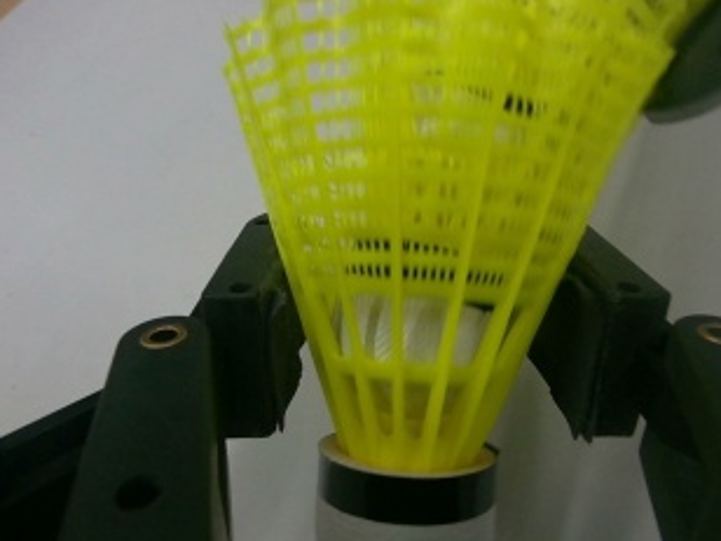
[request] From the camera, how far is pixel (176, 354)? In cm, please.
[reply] 7 centimeters.
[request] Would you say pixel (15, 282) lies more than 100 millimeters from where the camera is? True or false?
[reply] True.
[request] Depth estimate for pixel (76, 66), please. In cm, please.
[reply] 28 centimeters.
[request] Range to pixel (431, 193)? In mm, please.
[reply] 60 millimeters.
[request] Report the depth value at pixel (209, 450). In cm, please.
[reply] 6 centimeters.
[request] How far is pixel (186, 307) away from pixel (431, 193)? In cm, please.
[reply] 12 centimeters.
